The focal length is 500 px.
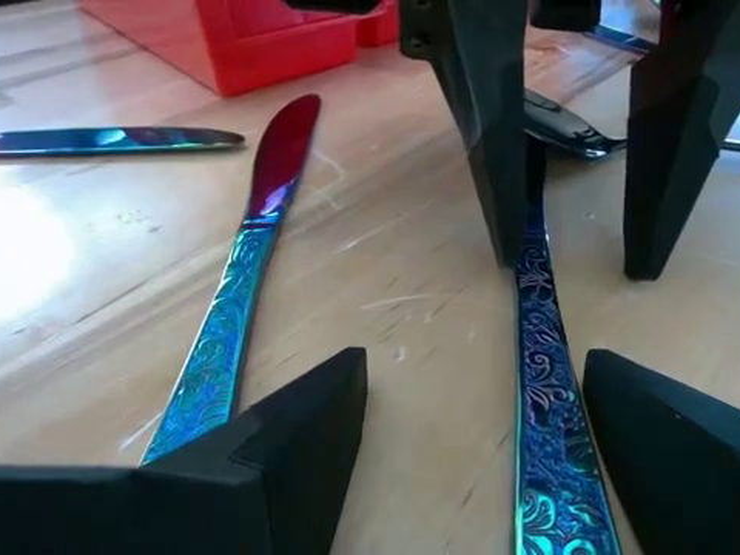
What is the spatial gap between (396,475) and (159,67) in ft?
0.904

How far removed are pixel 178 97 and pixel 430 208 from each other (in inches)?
6.09

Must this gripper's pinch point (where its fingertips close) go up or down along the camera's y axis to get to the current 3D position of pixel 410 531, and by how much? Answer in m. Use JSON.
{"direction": "down", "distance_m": 0.026}

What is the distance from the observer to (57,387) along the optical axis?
121mm

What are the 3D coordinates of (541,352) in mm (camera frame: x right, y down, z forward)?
(41, 18, 115)

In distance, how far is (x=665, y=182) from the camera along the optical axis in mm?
114

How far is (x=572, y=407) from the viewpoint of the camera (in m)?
0.102

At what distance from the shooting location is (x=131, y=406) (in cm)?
11.6

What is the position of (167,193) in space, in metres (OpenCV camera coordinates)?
(-0.071, -0.030, 0.184)

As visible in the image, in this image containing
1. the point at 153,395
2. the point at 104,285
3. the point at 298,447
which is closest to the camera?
the point at 298,447

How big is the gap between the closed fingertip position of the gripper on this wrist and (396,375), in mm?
18

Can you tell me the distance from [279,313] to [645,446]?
95 millimetres

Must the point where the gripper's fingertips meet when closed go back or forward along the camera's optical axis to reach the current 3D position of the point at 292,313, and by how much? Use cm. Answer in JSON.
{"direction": "forward", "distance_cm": 2.9}

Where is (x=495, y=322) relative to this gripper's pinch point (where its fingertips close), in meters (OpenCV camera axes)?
(0.012, -0.008, 0.019)

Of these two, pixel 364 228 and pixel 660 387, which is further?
pixel 364 228

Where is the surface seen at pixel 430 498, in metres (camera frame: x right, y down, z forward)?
(0.012, 0.043, 0.096)

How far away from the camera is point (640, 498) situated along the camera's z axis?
7.2cm

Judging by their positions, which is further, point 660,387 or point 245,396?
point 245,396

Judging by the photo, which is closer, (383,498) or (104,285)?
(383,498)

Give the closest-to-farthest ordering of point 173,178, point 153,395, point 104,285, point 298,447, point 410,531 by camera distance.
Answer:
point 298,447 < point 410,531 < point 153,395 < point 104,285 < point 173,178

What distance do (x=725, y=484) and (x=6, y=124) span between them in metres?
0.286

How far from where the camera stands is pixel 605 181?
17.4 cm

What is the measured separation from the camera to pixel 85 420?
114 mm

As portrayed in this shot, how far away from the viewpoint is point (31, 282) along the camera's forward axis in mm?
151

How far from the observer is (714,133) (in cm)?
11.0

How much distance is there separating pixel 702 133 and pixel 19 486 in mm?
135

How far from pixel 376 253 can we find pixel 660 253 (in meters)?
0.079
